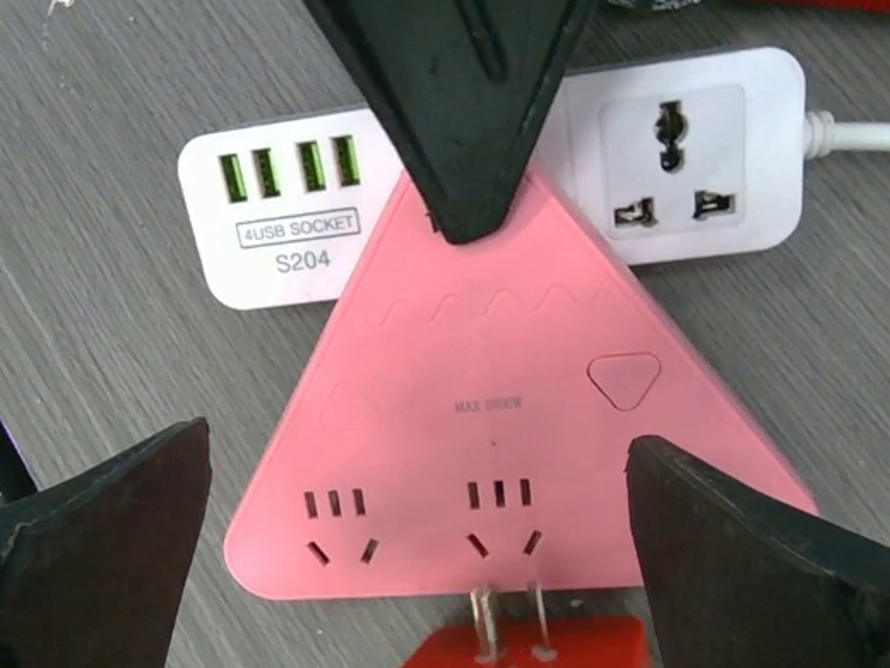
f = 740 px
Seen in this image, does the white power strip at x=670, y=144 lie right or left of the gripper?
1. left
2. right
2.
Should the robot shift its gripper right or left to close the space between the gripper and the pink socket block at x=504, y=358?
1. left
2. right
2.
When the pink socket block at x=504, y=358 is moved to the white power strip at x=670, y=144, is the motion up or down in the image?
1. up
2. down
1.
